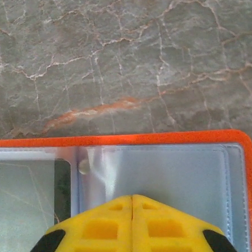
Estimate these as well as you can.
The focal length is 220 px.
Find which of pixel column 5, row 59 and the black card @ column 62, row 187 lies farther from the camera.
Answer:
Pixel column 5, row 59 is more distant.
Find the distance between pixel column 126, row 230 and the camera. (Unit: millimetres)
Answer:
Its depth is about 64 mm.
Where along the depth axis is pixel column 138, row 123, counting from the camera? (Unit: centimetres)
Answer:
10.2 cm.
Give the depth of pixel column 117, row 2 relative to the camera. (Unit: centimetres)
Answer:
Its depth is about 11.0 cm.
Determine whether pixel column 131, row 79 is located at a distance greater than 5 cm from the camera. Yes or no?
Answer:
Yes.
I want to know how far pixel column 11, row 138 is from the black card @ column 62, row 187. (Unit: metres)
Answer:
Just about 0.051 m.
